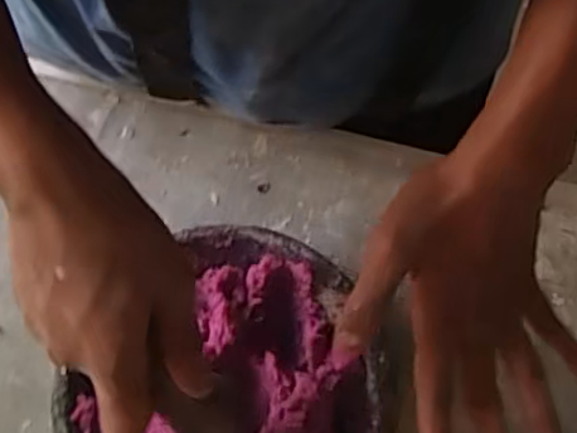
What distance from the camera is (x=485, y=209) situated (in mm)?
391

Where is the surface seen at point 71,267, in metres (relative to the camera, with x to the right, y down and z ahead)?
(-0.096, 0.022, 0.334)

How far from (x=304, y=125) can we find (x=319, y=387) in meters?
0.179

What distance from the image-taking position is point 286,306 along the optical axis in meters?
0.486

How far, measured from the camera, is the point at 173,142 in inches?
21.41

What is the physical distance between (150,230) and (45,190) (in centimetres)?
5.4

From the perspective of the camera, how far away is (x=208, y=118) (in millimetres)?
546

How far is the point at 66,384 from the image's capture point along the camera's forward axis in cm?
46.6

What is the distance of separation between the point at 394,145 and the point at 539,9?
7.53 inches

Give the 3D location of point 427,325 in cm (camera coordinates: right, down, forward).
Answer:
(7.1, 5.5, 41.2)

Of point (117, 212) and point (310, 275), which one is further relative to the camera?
point (310, 275)

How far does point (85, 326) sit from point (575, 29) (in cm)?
26.3

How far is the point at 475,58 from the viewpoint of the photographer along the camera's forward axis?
19.99 inches

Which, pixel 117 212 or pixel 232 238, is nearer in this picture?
pixel 117 212

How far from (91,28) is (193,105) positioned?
0.135 metres

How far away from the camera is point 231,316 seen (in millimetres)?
478

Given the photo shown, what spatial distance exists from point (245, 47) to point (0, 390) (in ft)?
0.958

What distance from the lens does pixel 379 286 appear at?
1.274 feet

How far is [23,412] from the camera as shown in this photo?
51.2 centimetres

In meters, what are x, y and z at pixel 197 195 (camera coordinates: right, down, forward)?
(-0.066, -0.016, 0.538)
